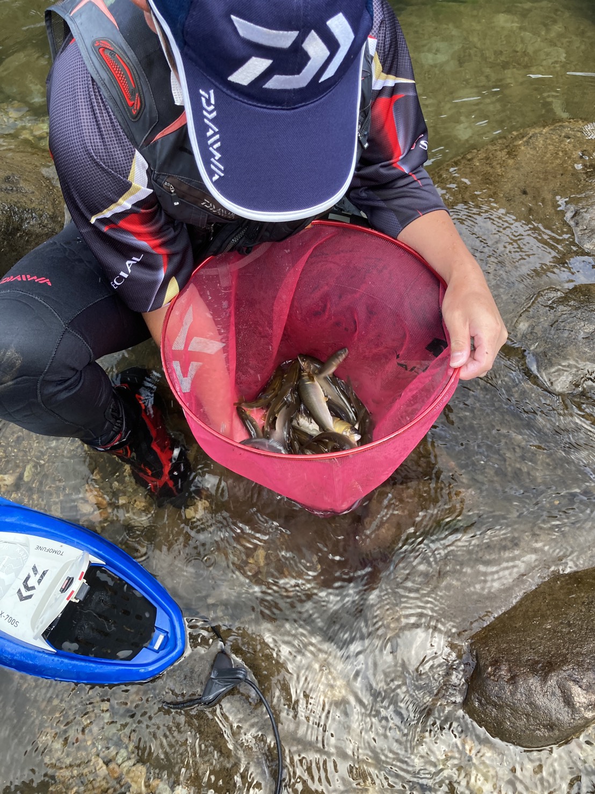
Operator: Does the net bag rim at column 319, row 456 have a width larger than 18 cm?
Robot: Yes
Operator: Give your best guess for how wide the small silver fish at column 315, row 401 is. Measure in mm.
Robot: 35 mm
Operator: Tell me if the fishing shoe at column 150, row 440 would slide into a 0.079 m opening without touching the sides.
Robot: No
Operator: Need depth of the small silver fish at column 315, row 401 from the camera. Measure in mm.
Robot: 1171 mm
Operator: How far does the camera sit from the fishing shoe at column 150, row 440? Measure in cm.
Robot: 117.5 cm
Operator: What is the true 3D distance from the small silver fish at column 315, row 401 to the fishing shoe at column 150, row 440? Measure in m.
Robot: 0.277 m
